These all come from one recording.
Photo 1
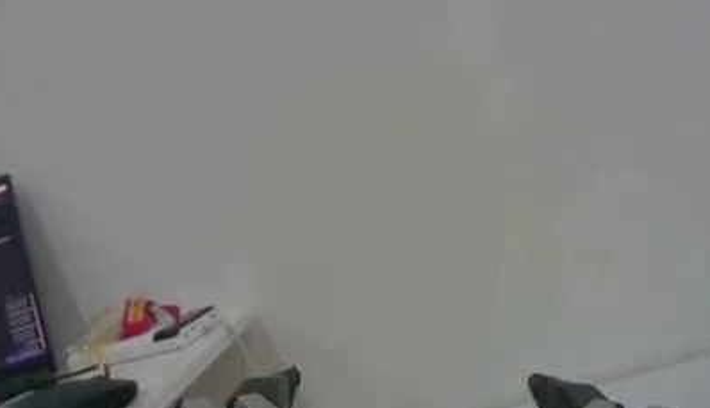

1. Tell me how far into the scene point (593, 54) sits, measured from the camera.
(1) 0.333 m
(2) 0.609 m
2
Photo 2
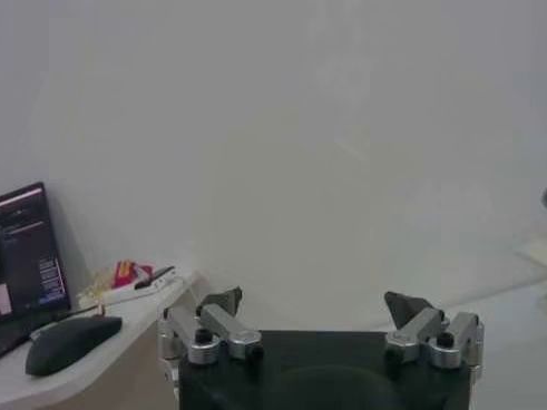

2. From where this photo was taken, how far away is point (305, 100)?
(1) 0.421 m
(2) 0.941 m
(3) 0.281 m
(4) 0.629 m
4
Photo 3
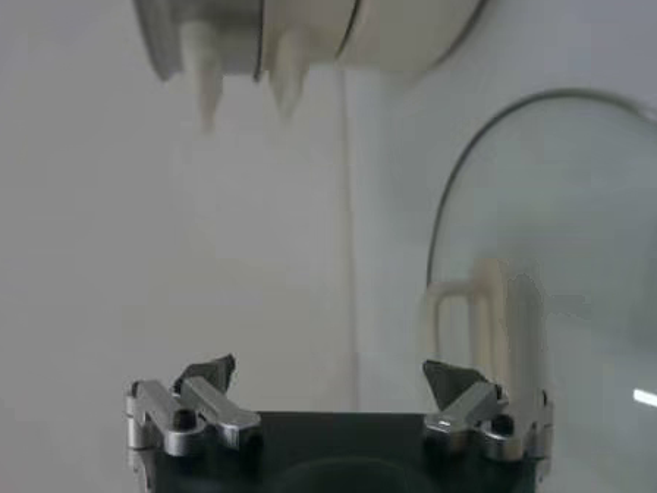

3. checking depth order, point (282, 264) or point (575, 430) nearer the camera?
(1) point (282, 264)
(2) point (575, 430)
2
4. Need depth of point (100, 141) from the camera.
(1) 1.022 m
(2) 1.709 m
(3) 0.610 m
3
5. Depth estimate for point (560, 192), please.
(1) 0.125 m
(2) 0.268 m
2
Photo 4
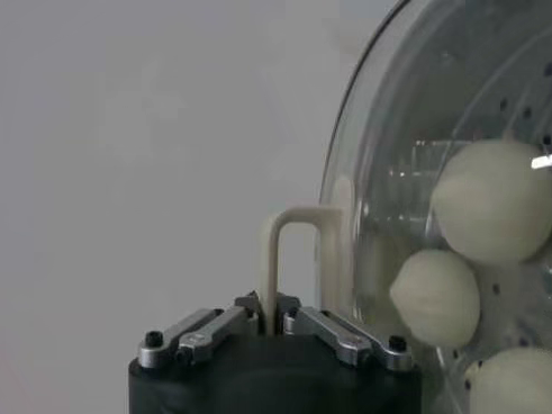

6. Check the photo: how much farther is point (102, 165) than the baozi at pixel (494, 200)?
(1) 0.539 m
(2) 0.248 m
2
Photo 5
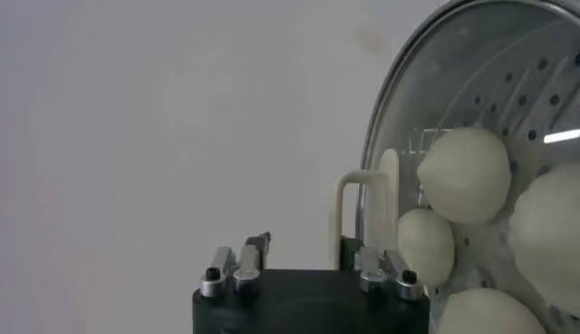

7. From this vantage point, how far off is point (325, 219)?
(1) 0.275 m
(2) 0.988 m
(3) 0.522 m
3
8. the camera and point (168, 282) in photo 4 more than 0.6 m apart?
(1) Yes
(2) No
2
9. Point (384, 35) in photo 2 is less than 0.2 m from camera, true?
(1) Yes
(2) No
2
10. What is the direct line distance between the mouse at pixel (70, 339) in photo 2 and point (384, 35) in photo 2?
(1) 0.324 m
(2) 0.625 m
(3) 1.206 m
2
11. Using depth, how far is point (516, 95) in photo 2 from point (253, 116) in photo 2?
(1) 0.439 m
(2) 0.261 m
1
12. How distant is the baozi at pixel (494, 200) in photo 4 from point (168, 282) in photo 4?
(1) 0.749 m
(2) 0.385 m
2
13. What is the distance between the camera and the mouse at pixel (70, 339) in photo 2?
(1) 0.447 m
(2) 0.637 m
1
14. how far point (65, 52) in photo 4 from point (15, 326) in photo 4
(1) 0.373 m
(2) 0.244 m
1
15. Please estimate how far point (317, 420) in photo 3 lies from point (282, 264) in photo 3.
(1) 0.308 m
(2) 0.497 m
2
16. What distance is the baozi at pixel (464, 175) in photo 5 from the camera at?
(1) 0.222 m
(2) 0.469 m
1
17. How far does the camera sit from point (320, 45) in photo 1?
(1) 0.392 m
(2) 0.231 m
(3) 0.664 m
3
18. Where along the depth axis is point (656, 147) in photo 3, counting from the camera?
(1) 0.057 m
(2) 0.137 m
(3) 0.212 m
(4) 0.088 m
3
